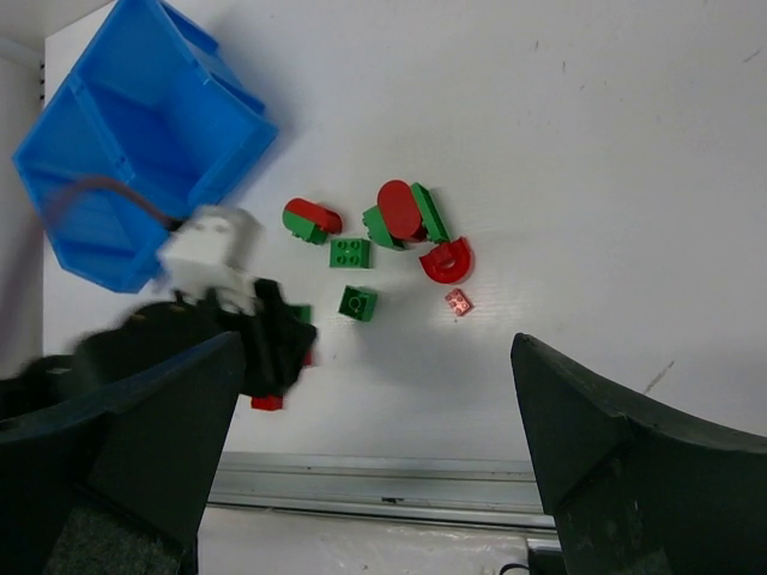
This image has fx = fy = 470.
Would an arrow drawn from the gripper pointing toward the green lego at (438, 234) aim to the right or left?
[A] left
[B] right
B
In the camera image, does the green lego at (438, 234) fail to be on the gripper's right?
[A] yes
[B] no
B
